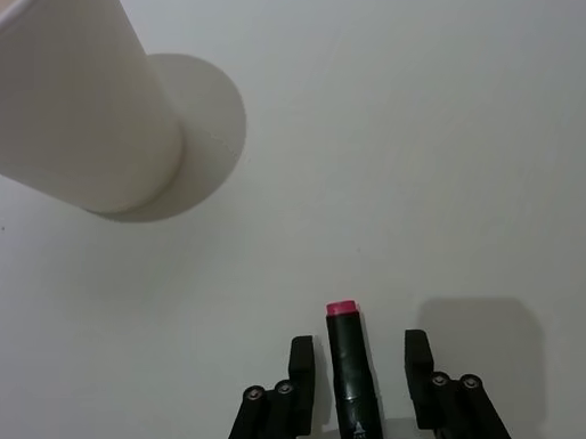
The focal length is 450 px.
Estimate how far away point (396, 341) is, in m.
0.19
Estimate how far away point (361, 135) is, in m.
0.23
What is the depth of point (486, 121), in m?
0.23
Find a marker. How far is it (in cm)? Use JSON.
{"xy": [357, 408], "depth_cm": 17.5}
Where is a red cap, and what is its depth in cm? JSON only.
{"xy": [340, 308], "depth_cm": 18.7}
